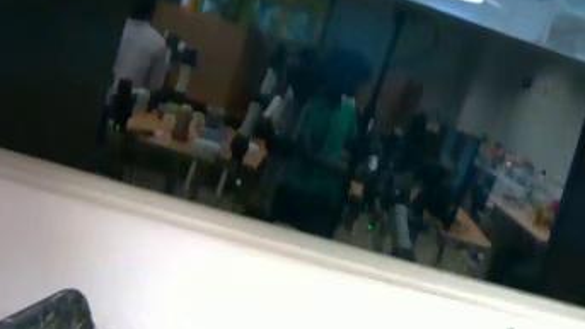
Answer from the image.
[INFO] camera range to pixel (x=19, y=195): 0.924 metres
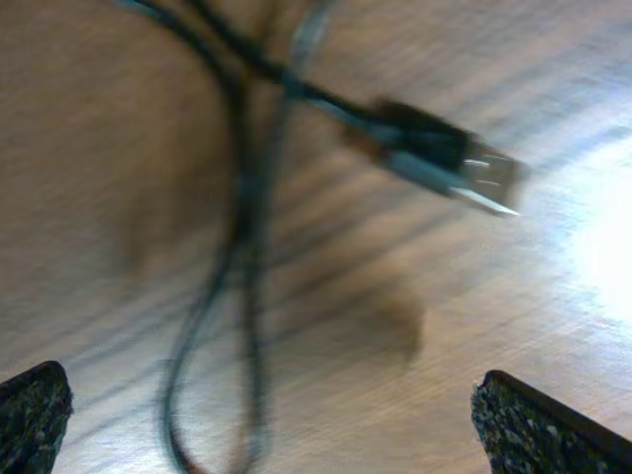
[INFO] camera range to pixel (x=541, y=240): 0.105 metres
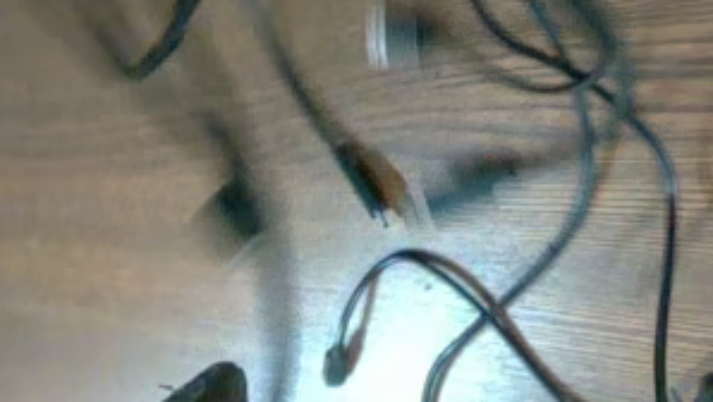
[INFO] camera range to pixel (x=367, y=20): 0.317 metres
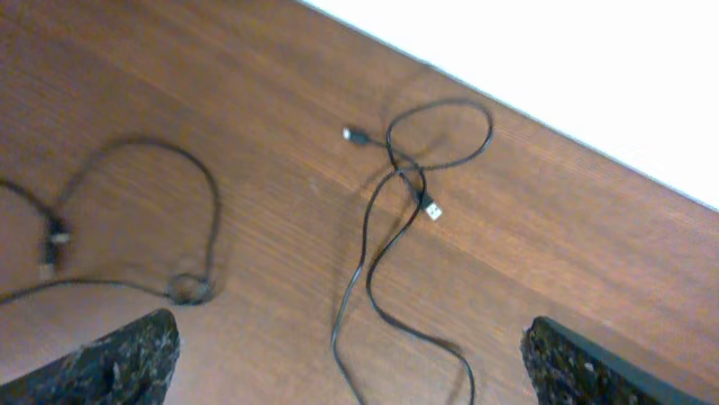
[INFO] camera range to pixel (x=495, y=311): 0.323 metres
